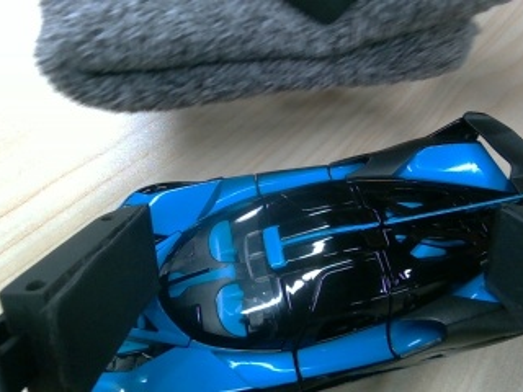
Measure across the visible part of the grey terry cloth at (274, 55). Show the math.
Physical size ≈ 14.4 cm
Opposite edges: (36, 55), (464, 55)
Size in pixels = 464 - 36 = 428 px
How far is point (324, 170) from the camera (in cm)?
11.8
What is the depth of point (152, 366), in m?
0.080
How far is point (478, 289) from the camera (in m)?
0.094
